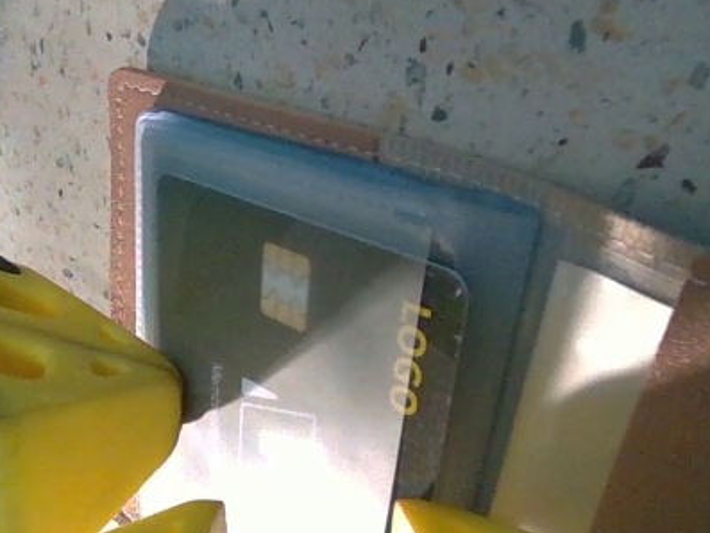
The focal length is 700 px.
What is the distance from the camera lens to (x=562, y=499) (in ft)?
0.262

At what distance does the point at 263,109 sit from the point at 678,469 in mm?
73

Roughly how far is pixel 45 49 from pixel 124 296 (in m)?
0.055

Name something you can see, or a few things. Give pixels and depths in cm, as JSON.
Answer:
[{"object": "grey credit card", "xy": [315, 322], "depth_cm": 9.3}]

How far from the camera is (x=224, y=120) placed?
111mm

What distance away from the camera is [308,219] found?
9.0 centimetres

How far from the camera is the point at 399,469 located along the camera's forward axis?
9.1 centimetres

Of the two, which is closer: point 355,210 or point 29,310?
point 355,210

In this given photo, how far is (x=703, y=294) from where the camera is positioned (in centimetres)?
6.8

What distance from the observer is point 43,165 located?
15.6 centimetres

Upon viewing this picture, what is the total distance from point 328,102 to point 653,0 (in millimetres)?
44

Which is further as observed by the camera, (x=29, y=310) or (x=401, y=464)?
(x=29, y=310)

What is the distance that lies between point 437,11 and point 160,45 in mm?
56

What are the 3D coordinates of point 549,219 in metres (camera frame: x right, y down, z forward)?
(0.021, -0.005, 0.078)

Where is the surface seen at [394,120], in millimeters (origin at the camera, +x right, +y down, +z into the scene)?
(5, -19, 94)

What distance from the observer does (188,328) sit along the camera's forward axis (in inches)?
4.37

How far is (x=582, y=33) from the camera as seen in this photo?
77mm
